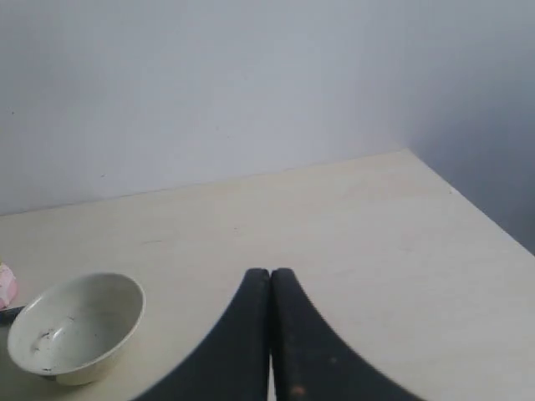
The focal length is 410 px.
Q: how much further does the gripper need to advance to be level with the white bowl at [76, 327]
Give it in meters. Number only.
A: 0.267
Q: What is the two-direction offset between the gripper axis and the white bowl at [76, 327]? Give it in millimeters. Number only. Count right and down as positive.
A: [-202, 226]
